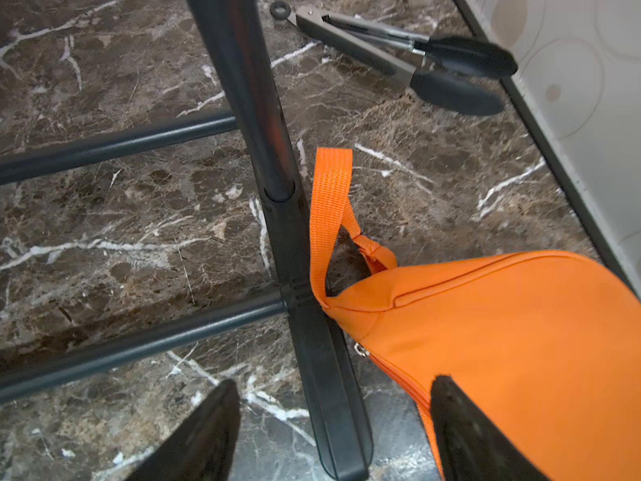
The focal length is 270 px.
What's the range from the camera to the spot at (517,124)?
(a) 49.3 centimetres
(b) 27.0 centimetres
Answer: (b) 27.0 centimetres
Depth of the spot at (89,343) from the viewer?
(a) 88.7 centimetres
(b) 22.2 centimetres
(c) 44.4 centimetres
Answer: (b) 22.2 centimetres
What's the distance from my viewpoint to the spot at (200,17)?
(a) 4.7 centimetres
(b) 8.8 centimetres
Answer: (b) 8.8 centimetres
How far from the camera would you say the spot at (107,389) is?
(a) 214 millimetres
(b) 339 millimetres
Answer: (a) 214 millimetres
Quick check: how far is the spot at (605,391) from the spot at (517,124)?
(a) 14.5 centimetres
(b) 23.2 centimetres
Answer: (b) 23.2 centimetres
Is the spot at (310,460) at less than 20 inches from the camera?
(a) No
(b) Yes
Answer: (b) Yes
